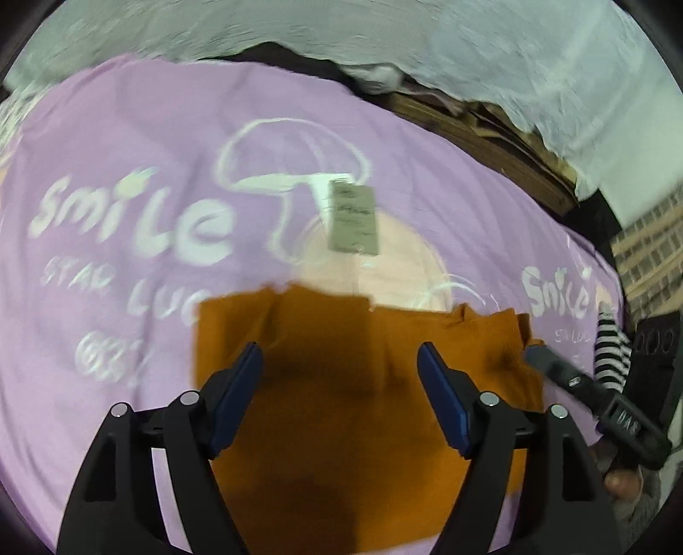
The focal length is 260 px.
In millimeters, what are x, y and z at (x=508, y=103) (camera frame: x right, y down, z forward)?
(344, -360, 356)

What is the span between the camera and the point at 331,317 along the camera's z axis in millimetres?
177

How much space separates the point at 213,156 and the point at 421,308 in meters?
0.255

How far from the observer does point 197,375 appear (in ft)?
0.443

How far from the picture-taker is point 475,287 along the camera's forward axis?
270mm

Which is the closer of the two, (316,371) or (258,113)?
(316,371)

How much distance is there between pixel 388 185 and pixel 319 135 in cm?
10.2

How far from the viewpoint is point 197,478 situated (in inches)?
1.64

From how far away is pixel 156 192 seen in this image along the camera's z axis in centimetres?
18.5

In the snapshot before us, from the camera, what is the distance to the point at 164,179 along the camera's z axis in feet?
0.631

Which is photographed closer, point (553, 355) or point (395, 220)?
point (553, 355)

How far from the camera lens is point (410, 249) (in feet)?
0.855

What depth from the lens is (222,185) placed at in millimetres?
220

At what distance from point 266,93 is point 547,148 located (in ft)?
2.075

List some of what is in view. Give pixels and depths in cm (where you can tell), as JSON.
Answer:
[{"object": "pale pink garment", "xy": [384, 265], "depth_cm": 24.4}, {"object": "purple sheet", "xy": [127, 127]}, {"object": "grey-white blanket", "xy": [384, 33]}, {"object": "orange garment", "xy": [354, 384], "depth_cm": 16.7}, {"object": "grey tag", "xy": [354, 215], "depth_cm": 25.3}, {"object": "striped black-and-white cloth", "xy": [613, 349]}]

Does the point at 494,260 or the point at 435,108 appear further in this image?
the point at 435,108

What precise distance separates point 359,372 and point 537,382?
0.222 m

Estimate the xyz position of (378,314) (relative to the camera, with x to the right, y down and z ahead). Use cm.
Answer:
(3.1, 2.7, 20.5)
